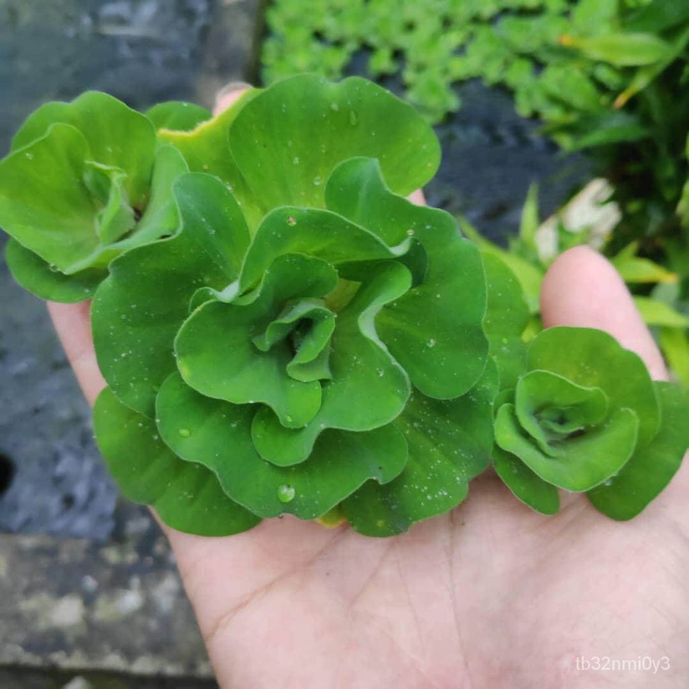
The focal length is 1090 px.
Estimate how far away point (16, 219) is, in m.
0.224
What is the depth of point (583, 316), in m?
0.275
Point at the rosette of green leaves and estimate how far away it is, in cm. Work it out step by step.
Location: (298, 324)
Edge pixels: (270, 514), (340, 83)
Span in the image = √((340 - 270)² + (514 - 83)²) = 437 px
Real span ≈ 8.5 cm
Depth = focal length · real span / span in the image = 1090 · 8.5 / 437 = 21.2 cm
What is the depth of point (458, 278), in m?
0.208
